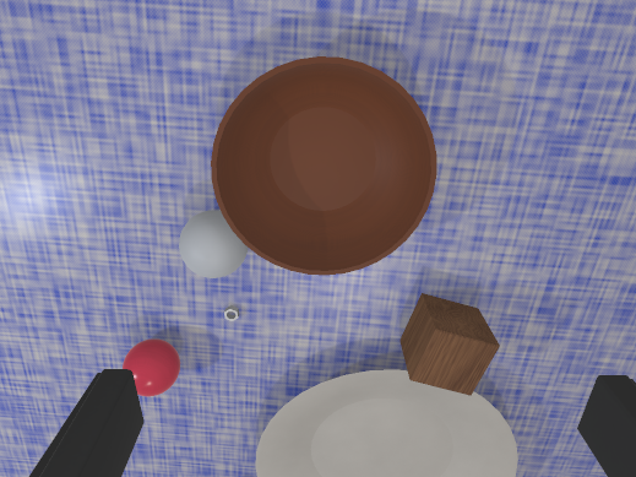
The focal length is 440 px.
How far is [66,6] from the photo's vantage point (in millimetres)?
234

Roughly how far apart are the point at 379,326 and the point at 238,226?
13.5cm

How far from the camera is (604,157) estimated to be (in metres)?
0.268

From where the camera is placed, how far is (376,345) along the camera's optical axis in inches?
12.96

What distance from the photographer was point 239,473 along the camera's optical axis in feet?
1.281

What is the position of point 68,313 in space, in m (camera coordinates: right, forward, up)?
(-0.186, 0.320, -0.056)

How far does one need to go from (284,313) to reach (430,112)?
6.63 inches

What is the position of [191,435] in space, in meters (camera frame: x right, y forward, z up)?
(-0.107, 0.372, -0.168)

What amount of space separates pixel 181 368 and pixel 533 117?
30.1cm

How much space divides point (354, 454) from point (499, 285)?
0.617 feet

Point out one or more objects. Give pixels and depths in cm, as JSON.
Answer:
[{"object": "cube", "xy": [447, 345], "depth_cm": 27.6}, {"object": "nut", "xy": [232, 309], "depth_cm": 31.1}, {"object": "ball", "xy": [211, 245], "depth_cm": 25.0}, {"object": "bowl", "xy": [324, 166], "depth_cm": 26.7}, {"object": "plate", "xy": [386, 453], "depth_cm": 37.1}]

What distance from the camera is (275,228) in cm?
27.0

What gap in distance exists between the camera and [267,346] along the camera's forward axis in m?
0.331

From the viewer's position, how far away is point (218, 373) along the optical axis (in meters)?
0.343

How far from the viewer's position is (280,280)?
0.307 metres
